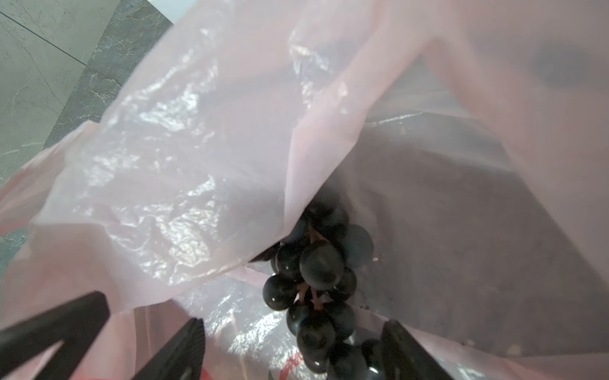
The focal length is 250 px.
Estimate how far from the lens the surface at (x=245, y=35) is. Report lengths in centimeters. It's about 6.6 cm away.
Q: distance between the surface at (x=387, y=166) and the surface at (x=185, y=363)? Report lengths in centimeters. The distance is about 13.3 cm.
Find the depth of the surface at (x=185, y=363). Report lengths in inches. Approximately 3.0 in.
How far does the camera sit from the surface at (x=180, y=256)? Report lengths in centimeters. I'd estimate 9.5 cm.
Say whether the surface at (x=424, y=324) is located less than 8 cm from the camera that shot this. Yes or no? no
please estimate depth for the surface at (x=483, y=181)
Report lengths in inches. 5.3 in.
